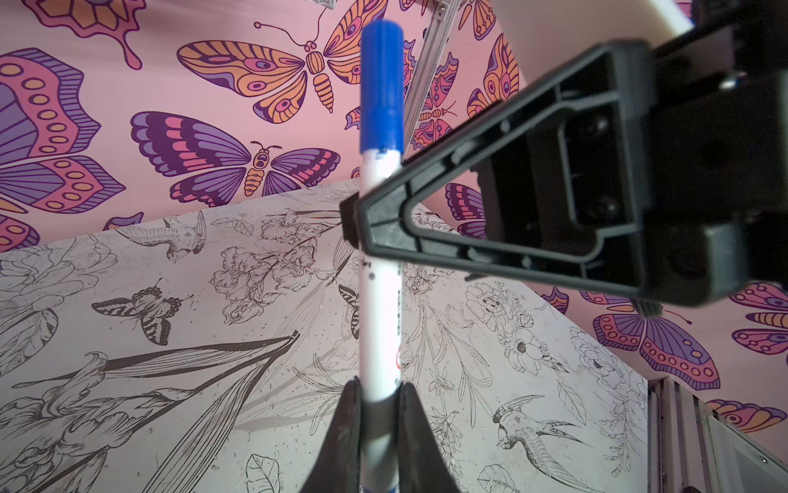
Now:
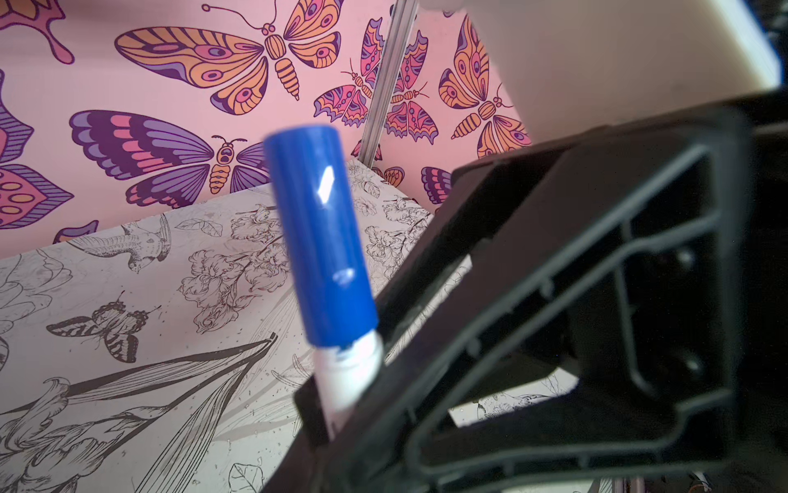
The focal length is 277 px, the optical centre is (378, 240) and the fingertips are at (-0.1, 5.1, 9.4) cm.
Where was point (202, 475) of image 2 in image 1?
[221, 461]
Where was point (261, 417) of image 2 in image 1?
[280, 411]
